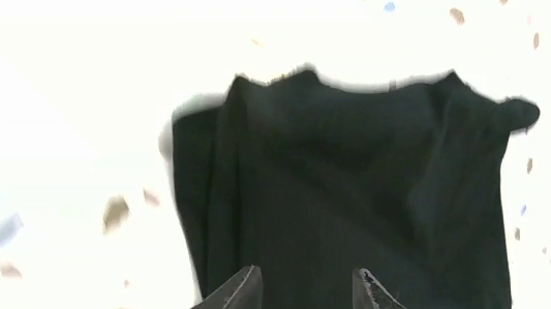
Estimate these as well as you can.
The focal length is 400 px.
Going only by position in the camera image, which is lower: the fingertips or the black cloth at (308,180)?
the fingertips
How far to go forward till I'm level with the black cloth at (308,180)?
10.4 centimeters
